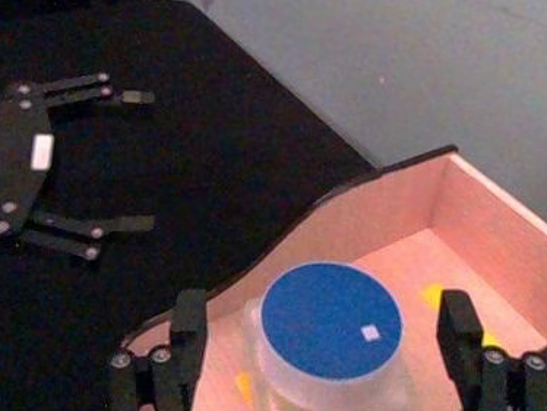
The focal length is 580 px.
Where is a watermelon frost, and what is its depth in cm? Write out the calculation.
Location: (332, 323)
Endpoints: (256, 341), (399, 343)
Size in pixels = √((399 − 256)² + (343 − 341)²) = 143 px
Actual size ≈ 5.1 cm
Distance from the camera = focal length × actual size ÷ size in pixels = 580 × 5.1 ÷ 143 = 20.7 cm
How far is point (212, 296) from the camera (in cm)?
26.4
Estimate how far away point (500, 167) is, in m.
0.402
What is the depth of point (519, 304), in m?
0.286
